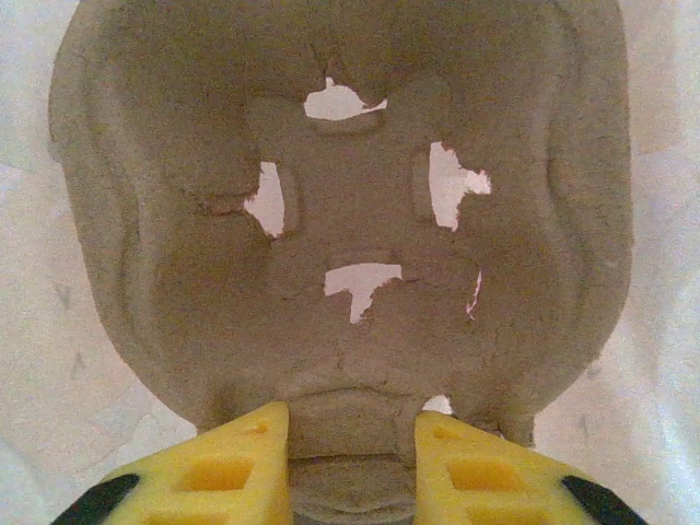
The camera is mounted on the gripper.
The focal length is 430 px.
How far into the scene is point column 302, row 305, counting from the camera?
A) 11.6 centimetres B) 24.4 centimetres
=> A
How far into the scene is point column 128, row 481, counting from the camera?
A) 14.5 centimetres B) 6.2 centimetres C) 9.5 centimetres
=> B
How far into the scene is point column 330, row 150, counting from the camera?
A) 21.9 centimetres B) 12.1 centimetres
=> B
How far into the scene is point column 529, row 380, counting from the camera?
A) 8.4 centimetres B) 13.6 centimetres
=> A
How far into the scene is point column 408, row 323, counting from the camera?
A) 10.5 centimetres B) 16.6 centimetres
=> A
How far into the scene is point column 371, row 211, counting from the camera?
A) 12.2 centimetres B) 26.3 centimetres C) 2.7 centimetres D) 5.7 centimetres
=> A
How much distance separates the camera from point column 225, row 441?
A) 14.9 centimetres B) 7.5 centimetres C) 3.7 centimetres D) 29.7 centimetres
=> B
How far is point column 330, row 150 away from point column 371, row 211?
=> 2.1 centimetres
